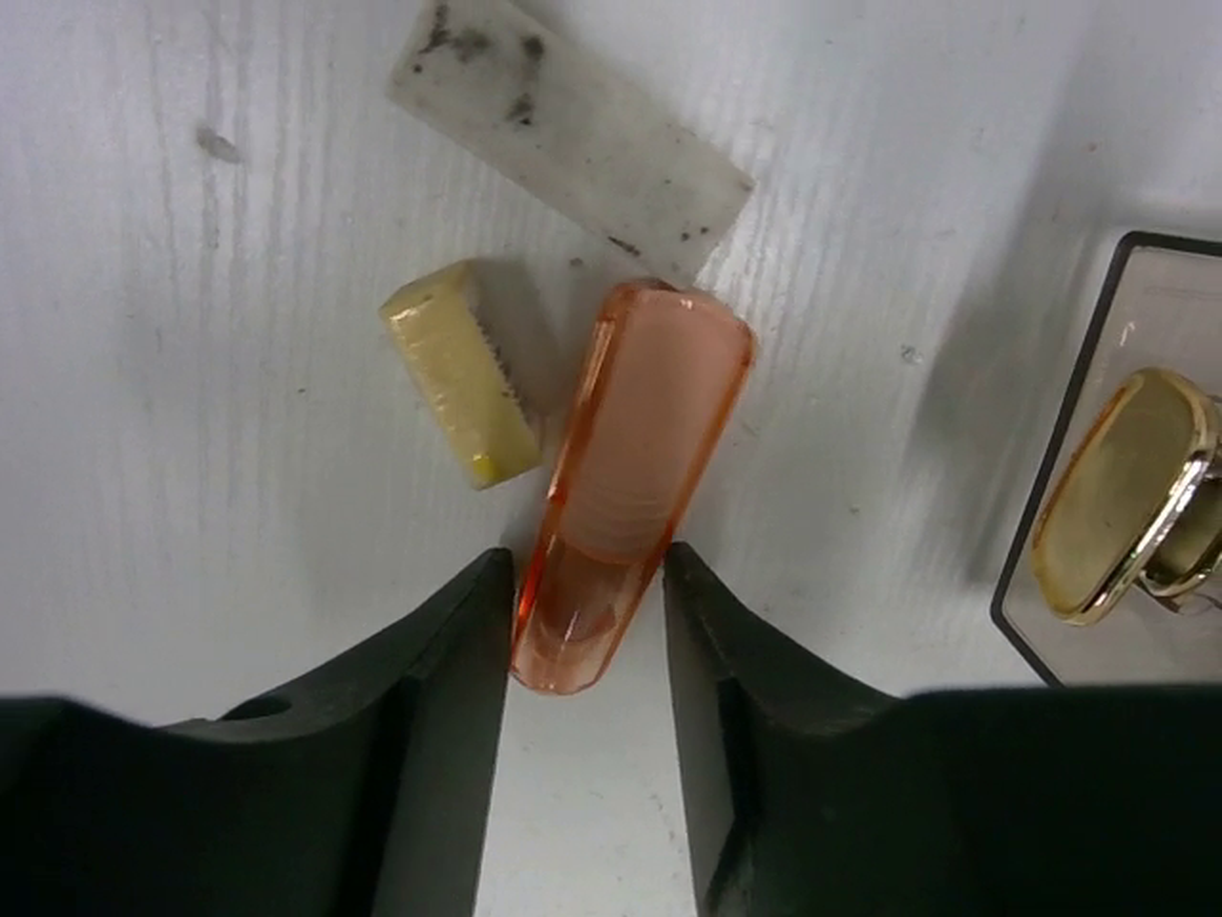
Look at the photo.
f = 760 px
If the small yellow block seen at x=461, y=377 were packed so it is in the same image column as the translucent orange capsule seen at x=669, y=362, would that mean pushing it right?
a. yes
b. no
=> a
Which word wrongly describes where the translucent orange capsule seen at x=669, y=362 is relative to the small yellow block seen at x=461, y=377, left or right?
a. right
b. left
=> b
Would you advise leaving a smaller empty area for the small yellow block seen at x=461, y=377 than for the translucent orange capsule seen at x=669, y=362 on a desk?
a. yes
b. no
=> a
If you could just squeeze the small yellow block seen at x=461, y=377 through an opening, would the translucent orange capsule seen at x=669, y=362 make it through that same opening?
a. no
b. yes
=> a
